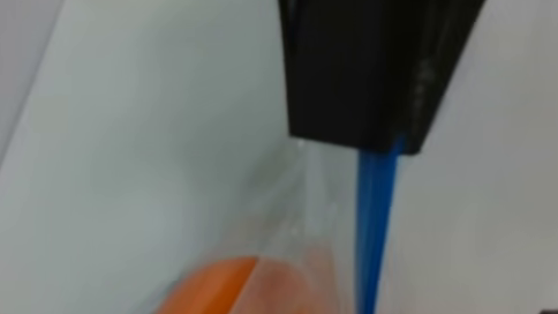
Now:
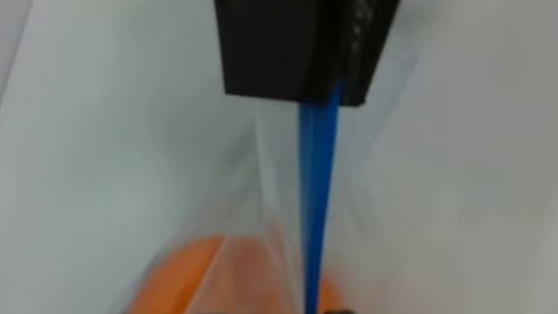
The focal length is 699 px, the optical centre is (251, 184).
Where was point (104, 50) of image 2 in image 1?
[128, 66]
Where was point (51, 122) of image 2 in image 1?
[72, 134]
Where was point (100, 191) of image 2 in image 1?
[120, 203]
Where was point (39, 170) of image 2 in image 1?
[58, 180]
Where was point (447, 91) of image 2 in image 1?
[469, 124]
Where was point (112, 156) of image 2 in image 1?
[133, 170]
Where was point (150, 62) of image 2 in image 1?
[174, 81]
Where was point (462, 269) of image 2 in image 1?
[479, 296]
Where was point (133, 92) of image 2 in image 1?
[156, 109]
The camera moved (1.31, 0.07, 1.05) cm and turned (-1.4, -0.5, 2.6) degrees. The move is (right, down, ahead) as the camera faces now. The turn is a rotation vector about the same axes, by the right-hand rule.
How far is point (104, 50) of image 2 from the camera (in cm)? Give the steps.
Match in image 1: (128, 66)
Lens distortion: small
With the camera's turn undone = (128, 66) rotated by (1.4, 0.5, -2.6) degrees = (128, 54)
Parallax in x = 128 - 104 = 24 px
Pixels from centre = 128 - 251 = -123 px
Depth = (focal length · move right - pixels from centre · move ahead) / parallax = (699 · 1.31 - (-123) · 1.05) / 24 = (915.69 - (-129.15)) / 24 = 1044.84 / 24 = 43.5 cm
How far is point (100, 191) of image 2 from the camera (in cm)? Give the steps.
Match in image 1: (120, 203)
Lens distortion: small
With the camera's turn undone = (120, 203) rotated by (1.4, 0.5, -2.6) degrees = (127, 192)
Parallax in x = 127 - 100 = 27 px
Pixels from centre = 127 - 251 = -124 px
Depth = (focal length · move right - pixels from centre · move ahead) / parallax = (699 · 1.31 - (-124) · 1.05) / 27 = (915.69 - (-130.2)) / 27 = 1045.89 / 27 = 38.7 cm
